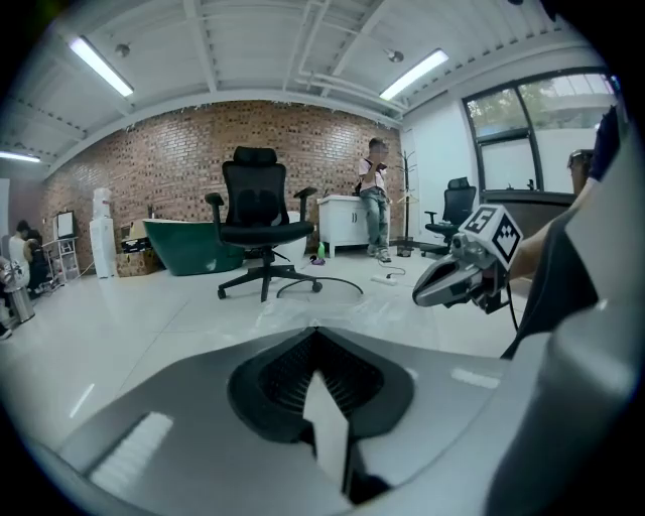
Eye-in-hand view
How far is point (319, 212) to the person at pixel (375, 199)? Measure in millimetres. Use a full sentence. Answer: distance from point (319, 212) to the person at pixel (375, 199) is roughly 848 millimetres
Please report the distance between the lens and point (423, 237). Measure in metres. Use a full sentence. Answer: Along the camera's viewing axis, point (423, 237) is 2.397 metres out.
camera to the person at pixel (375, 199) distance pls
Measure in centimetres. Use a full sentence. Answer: Relative to the camera, the person at pixel (375, 199) sits at a depth of 171.8 centimetres.
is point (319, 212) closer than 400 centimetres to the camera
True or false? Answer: True.
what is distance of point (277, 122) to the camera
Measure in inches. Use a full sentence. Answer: Measured from the camera, point (277, 122) is 71.2 inches away.
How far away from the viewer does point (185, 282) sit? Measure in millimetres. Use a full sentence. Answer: Looking through the camera, point (185, 282) is about 1145 millimetres away.
